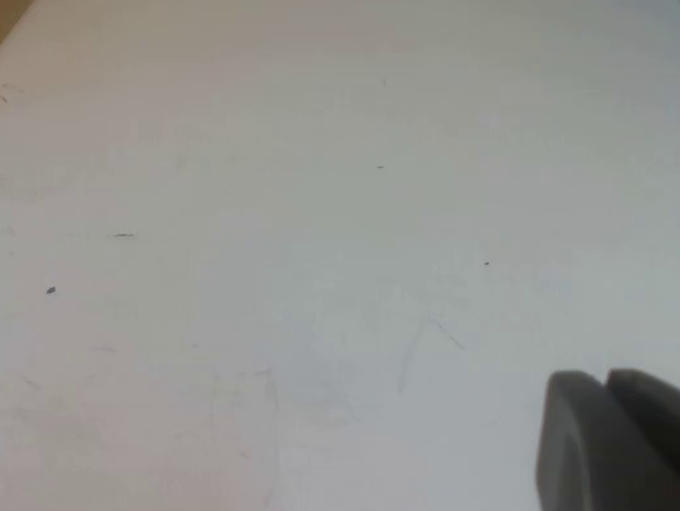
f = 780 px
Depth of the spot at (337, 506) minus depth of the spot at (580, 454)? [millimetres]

160

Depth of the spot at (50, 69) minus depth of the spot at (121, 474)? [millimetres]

228

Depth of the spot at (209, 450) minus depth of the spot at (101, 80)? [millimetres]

-210

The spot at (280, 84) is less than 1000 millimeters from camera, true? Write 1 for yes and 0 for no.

1

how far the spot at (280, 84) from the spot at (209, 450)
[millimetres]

277

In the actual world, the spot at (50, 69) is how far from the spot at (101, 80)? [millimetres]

36

